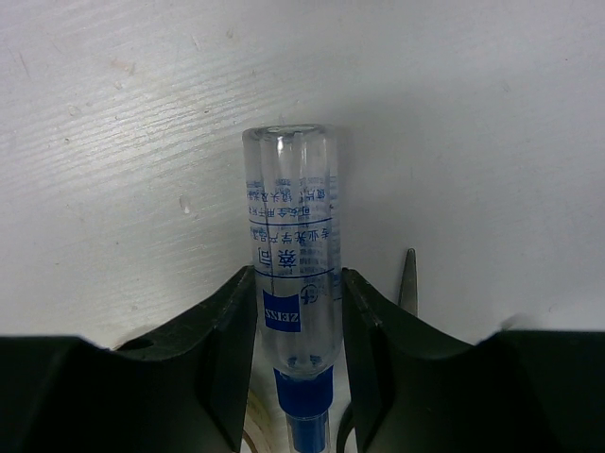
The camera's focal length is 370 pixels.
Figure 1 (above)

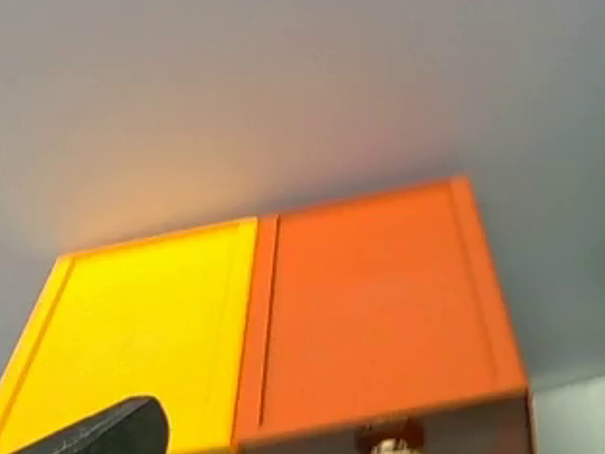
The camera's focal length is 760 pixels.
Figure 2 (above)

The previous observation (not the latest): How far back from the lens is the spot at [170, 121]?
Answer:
13.6 cm
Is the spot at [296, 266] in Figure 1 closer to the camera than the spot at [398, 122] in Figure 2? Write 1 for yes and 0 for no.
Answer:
1
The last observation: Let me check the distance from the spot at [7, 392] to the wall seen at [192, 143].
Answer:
21.4 cm
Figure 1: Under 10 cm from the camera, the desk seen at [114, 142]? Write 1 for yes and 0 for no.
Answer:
0
